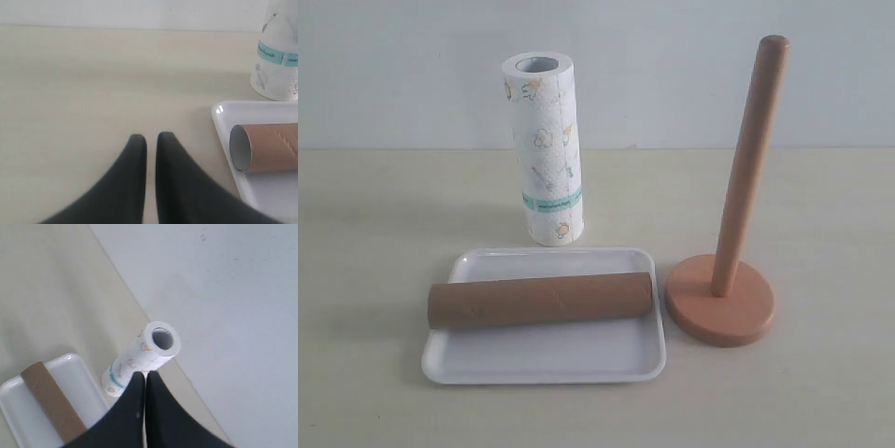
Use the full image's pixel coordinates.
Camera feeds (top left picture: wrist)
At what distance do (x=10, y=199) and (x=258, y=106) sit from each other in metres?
0.333

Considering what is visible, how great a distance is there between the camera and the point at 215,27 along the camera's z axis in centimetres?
67.7

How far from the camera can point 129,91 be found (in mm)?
480

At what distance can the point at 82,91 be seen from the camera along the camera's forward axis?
47.6cm

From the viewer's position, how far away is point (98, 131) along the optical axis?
404 millimetres

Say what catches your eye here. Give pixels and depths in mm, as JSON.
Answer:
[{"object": "roll", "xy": [295, 24], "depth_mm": 405}]

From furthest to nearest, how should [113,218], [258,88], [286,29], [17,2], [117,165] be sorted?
1. [17,2]
2. [258,88]
3. [286,29]
4. [117,165]
5. [113,218]

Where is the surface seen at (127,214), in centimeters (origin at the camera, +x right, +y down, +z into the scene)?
(-0.4, 2.0, 6.5)

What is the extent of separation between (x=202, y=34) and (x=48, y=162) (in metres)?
0.443

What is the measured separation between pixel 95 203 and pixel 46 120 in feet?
1.211

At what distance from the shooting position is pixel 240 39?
65.5cm

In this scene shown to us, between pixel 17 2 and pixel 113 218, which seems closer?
pixel 113 218

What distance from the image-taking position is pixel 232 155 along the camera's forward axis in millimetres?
365

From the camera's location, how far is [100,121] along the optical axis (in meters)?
0.419

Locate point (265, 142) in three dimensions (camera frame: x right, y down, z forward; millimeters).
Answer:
(120, 31, 326)

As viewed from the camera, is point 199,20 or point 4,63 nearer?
point 4,63

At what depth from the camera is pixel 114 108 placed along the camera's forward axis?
0.444 m

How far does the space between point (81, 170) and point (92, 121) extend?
0.085m
